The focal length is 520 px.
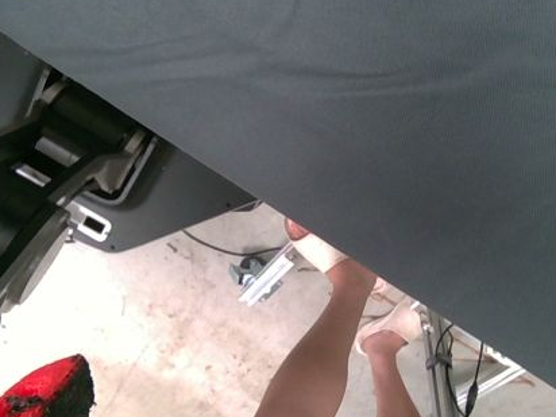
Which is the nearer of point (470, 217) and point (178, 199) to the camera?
point (470, 217)

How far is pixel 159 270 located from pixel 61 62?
1357 mm

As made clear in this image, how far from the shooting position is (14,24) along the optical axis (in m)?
0.245

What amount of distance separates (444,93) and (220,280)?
1365 mm

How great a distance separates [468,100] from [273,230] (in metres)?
1.205

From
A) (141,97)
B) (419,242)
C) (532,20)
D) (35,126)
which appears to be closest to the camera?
(532,20)

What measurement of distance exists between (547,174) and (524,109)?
0.123 ft

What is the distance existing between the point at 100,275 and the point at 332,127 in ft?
4.879

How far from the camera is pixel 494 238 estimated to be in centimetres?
27.4

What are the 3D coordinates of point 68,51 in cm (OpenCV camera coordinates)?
(-9.8, -7.3, 24.9)

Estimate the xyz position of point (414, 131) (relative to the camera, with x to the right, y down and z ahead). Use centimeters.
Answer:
(6.6, -3.7, 24.9)

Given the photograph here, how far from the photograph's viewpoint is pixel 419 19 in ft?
0.730

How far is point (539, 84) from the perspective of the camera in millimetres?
229

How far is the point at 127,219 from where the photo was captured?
102.6 centimetres

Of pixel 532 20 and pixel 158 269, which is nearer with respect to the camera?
pixel 532 20

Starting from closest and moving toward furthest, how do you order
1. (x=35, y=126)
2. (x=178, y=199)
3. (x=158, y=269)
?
(x=35, y=126), (x=178, y=199), (x=158, y=269)

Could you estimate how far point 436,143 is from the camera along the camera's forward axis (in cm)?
25.0

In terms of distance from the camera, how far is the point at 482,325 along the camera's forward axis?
0.307 meters

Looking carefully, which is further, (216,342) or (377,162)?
(216,342)

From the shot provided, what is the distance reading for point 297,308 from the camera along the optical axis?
1582 mm

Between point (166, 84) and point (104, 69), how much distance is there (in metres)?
0.030

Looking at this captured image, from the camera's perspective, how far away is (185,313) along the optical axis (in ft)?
5.397

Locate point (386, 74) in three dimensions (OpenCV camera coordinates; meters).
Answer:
(0.050, -0.061, 0.237)
